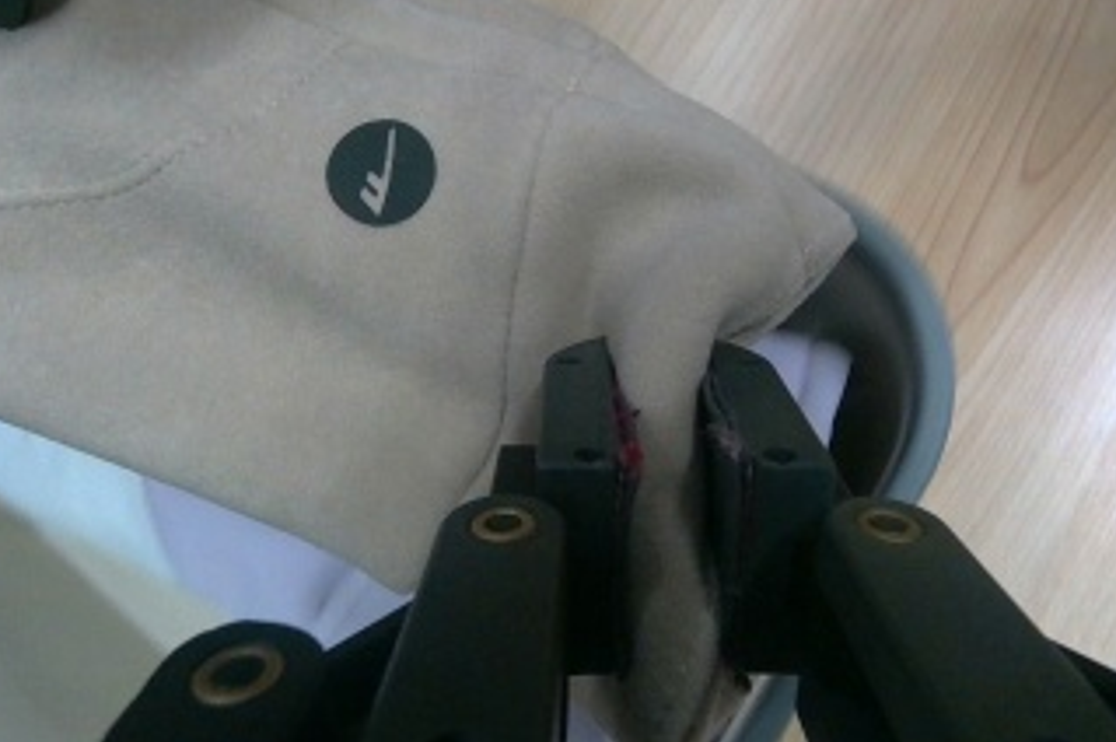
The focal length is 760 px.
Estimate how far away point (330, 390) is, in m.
0.14
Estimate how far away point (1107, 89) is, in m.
0.21
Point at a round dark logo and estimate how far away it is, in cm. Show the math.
Location: (383, 162)
Opposite edges: (343, 210), (420, 134)
Span in the image = √((420 - 343)² + (210 - 134)²) = 108 px
True span ≈ 2.1 cm
Depth = focal length × true span / span in the image = 760 × 2.1 / 108 = 14.8 cm
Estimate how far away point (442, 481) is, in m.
0.14
